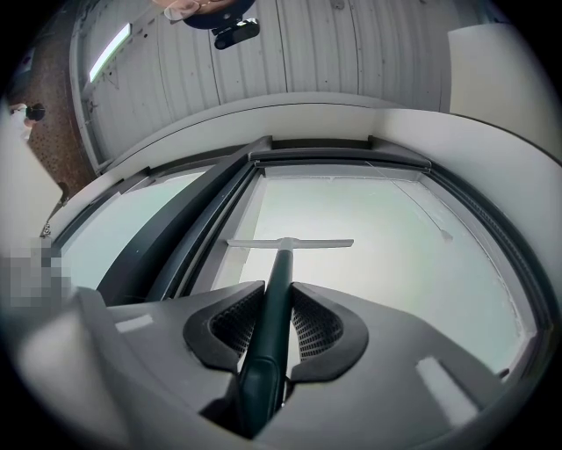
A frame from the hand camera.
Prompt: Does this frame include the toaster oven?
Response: No.

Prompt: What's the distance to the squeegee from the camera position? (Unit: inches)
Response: Around 4.9 inches.

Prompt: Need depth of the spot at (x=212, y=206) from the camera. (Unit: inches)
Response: Around 9.5 inches.

